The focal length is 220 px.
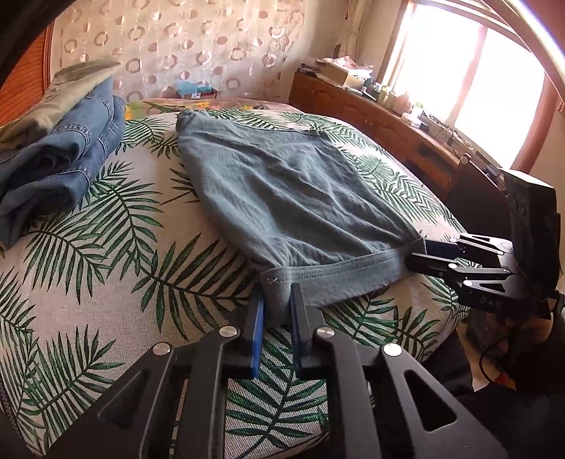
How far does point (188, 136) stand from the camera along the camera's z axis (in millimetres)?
228

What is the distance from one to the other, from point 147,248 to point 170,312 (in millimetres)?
54

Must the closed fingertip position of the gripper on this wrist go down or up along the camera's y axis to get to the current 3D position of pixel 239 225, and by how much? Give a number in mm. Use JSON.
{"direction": "up", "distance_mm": 43}

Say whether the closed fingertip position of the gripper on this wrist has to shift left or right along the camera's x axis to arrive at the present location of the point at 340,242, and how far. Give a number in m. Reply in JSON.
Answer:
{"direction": "right", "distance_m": 0.051}

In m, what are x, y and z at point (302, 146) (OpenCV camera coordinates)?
(0.035, -0.125, 0.280)

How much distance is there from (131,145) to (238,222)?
8.75 inches

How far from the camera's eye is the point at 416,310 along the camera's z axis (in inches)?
6.16

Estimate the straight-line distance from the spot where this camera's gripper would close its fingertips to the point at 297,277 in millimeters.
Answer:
17

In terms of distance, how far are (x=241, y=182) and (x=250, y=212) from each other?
42 millimetres

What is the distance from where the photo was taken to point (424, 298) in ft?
0.549

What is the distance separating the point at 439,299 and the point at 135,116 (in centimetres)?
132.7

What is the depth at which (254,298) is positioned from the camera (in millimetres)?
101

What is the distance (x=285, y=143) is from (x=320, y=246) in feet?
0.574

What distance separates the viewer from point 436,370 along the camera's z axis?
11.6cm

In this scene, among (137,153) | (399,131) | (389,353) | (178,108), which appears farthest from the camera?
(399,131)

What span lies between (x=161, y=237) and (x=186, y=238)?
21 mm

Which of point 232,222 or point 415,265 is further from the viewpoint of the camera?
point 415,265

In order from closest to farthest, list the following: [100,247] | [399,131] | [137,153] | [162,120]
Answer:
1. [100,247]
2. [137,153]
3. [162,120]
4. [399,131]

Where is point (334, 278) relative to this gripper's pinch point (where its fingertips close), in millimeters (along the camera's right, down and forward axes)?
(40, -7, 16)

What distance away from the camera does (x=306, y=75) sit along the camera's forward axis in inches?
65.55

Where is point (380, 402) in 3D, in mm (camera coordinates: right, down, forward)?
(34, 54, 50)

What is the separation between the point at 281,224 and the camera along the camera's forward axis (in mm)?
172

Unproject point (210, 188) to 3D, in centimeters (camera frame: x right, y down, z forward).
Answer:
(-5.3, -4.0, 16.8)

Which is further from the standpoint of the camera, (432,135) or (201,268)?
(432,135)

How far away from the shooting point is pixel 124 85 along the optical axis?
115.3 centimetres

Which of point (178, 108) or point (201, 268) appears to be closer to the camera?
point (201, 268)

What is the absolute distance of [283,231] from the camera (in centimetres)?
16.8
